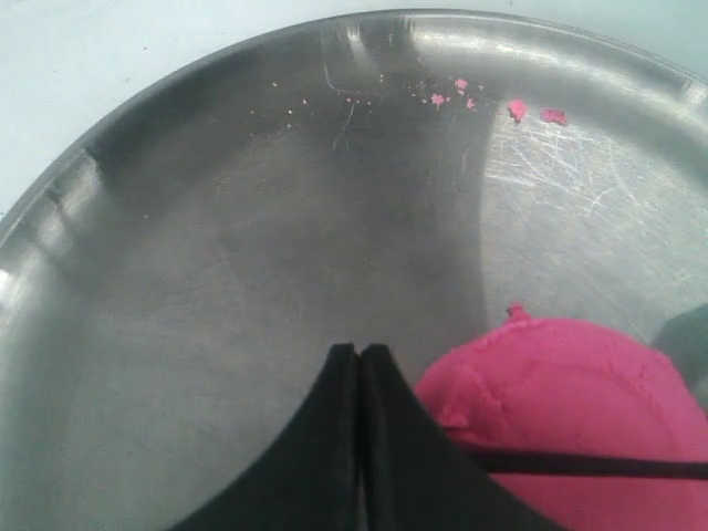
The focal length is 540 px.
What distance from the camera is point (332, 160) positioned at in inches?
6.94

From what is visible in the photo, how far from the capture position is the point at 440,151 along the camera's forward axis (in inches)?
7.16

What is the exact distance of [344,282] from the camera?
6.09 inches

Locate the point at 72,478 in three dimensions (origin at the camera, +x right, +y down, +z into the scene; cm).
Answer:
(-6.2, 5.2, 12.2)

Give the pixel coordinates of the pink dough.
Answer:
[576, 404]

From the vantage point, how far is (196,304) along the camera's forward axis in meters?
0.147

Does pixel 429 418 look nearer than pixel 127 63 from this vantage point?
Yes

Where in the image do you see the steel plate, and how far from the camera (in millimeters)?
(254, 243), 159 millimeters

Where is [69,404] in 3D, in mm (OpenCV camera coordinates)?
(-67, 38, 130)

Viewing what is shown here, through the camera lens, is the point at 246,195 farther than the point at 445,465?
Yes

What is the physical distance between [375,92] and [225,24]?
0.067m

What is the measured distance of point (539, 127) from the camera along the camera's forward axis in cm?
19.0

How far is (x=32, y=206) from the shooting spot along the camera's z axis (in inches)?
5.62

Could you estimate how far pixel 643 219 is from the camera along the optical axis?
0.568ft

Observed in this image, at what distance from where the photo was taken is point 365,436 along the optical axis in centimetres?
9.2

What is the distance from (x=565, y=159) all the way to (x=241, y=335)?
4.74 inches

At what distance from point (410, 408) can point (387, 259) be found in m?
0.075

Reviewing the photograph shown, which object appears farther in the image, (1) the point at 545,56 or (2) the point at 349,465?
(1) the point at 545,56

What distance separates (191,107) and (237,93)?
0.051 feet
